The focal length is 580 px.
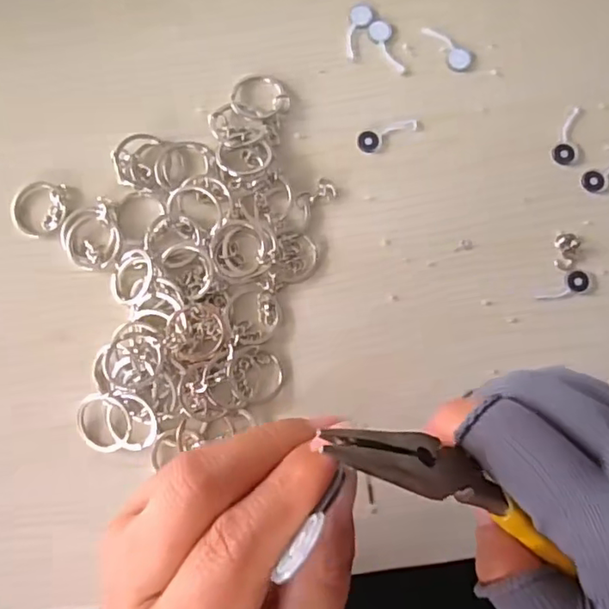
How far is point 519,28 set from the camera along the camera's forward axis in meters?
0.27

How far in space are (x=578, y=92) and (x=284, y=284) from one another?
0.16 metres

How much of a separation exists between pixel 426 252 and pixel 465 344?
0.04 meters

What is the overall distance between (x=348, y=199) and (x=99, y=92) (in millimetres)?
124

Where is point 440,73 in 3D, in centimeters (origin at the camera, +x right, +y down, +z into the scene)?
(6.3, -10.7, 26.9)

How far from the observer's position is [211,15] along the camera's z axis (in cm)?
27.3

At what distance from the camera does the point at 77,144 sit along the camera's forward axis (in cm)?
25.7

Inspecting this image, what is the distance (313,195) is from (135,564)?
16.5 cm

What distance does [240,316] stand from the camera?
25.0 cm

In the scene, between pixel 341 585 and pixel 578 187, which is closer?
pixel 341 585

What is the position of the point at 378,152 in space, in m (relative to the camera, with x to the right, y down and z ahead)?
(0.033, -0.069, 0.263)

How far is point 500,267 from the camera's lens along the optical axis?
257 mm

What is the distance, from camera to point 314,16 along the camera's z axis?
0.27 meters

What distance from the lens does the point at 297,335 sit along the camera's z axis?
0.824ft

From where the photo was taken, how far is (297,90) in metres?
0.27

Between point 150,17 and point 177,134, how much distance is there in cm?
6.2

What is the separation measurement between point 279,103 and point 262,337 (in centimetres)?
10.7

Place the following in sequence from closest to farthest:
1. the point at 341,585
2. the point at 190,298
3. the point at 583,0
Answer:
the point at 341,585
the point at 190,298
the point at 583,0

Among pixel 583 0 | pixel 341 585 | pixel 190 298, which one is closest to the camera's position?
pixel 341 585

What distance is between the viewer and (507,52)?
0.885 ft

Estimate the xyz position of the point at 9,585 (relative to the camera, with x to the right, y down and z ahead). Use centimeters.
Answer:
(-14.9, 14.2, 29.1)

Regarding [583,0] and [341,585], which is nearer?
[341,585]

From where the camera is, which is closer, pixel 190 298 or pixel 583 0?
pixel 190 298
